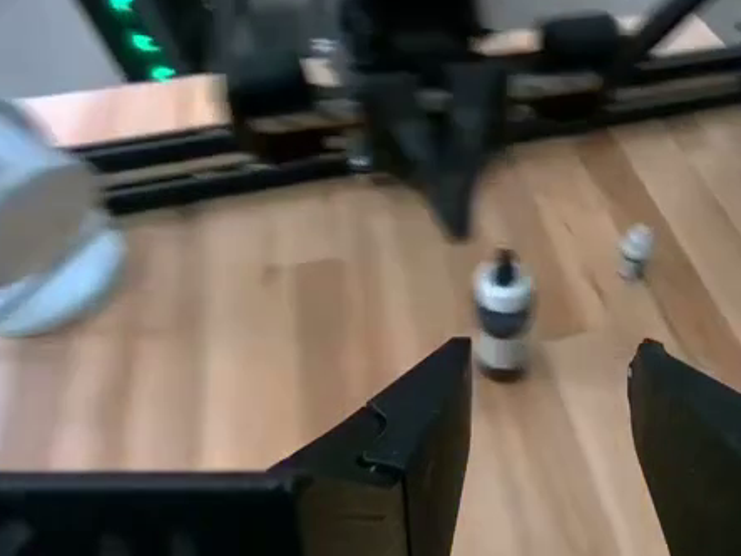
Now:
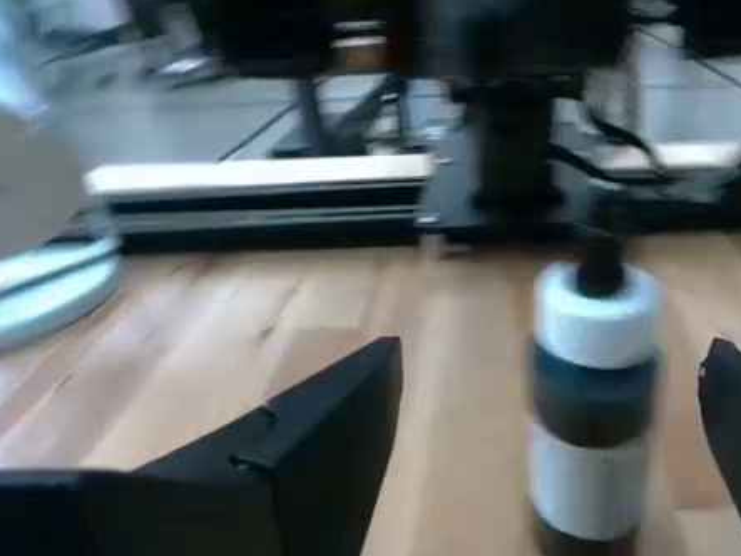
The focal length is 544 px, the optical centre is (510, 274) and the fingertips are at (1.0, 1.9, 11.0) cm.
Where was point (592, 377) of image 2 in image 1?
[510, 318]
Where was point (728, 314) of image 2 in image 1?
[570, 210]
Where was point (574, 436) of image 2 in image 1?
[501, 336]
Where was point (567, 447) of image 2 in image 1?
[497, 339]
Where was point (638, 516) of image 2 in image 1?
[527, 351]
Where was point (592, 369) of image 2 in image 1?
[510, 316]
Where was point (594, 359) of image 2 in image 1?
[511, 313]
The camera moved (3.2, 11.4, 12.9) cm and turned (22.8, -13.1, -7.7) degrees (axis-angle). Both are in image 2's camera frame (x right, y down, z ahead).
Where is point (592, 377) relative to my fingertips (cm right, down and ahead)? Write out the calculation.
Same point in image 1: (510, 318)
Lens distortion: small
Corrected for the turn = (510, 318) rotated by (-22.8, 13.1, 7.7) degrees = (623, 570)
Disparity in y = 570 - 377 = 193 px
Pixels from centre = 570 - 274 = 296 px
Depth = (focal length * move down - pixels from centre * move ahead) / disparity = (544 * 11.4 - 296 * 12.9) / 193 = (6201.6 - 3818.4) / 193 = 2383.2 / 193 = 12.3 cm
Right of the camera = (x - centre x) * depth / focal length = (592 - 510) * 12.3 / 544 = 1.9 cm
Down from the camera = (y - centre y) * depth / focal length = (377 - 274) * 12.3 / 544 = 2.3 cm
From the fingertips = (right, down, depth) - fingertips = (1.9, 2.3, 12.3) - (1.0, 1.9, 11.0) = (0.9, 0.4, 1.3) cm
Between the fingers? maybe
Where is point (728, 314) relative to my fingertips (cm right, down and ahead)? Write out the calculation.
Same point in image 1: (570, 210)
Lens distortion: small
Corrected for the turn = (570, 210) rotated by (-22.8, 13.1, 7.7) degrees = (701, 453)
Disparity in y = 453 - 314 = 139 px
Pixels from centre = 453 - 274 = 179 px
Depth = (focal length * move down - pixels from centre * move ahead) / disparity = (544 * 11.4 - 179 * 12.9) / 139 = (6201.6 - 2309.1) / 139 = 3892.5 / 139 = 28.0 cm
Right of the camera = (x - centre x) * depth / focal length = (728 - 510) * 28.0 / 544 = 11.2 cm
Down from the camera = (y - centre y) * depth / focal length = (314 - 274) * 28.0 / 544 = 2.1 cm
From the fingertips = (right, down, depth) - fingertips = (11.2, 2.1, 28.0) - (1.0, 1.9, 11.0) = (10.2, 0.2, 17.0) cm
Between the fingers? no
